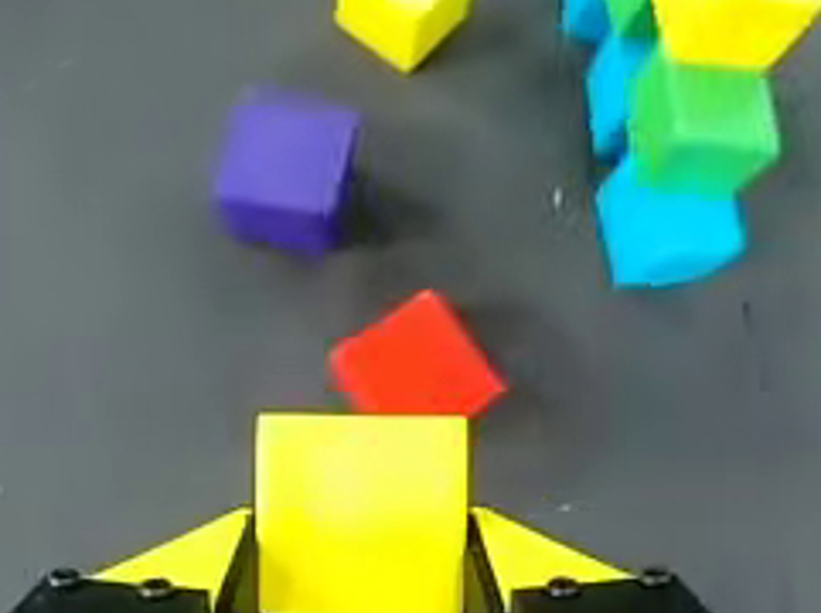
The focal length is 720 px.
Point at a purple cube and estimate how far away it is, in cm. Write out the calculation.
Position in the image: (284, 154)
Endpoints: (221, 160), (345, 182)
Apparent span = sqrt((345 - 221)**2 + (182 - 160)**2) = 126 px
Real span ~ 3.2 cm
Depth = focal length * real span / apparent span = 720 * 3.2 / 126 = 18.3 cm
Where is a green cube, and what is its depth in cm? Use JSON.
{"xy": [700, 120], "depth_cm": 15.7}
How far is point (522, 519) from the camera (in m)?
0.184
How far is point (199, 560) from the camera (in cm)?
9.1
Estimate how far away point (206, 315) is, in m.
0.195
